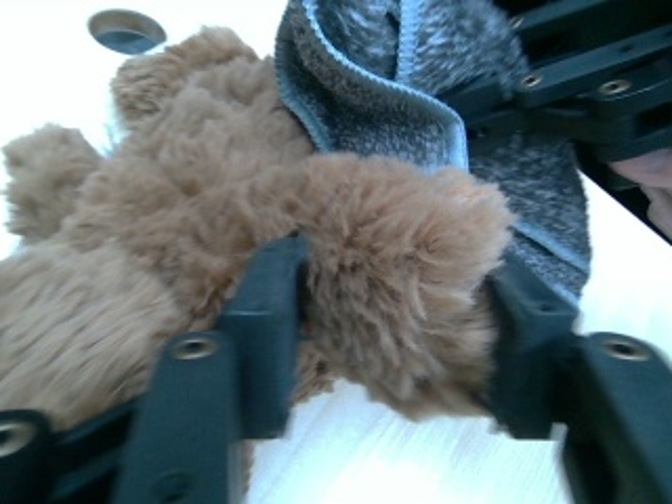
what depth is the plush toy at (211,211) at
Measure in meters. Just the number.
0.116
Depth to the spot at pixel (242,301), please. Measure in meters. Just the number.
0.078
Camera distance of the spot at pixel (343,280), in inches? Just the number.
3.6
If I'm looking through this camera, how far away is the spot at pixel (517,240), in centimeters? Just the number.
15.4
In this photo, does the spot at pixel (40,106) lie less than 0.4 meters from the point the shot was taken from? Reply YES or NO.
YES
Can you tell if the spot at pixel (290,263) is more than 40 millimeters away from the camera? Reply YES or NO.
YES
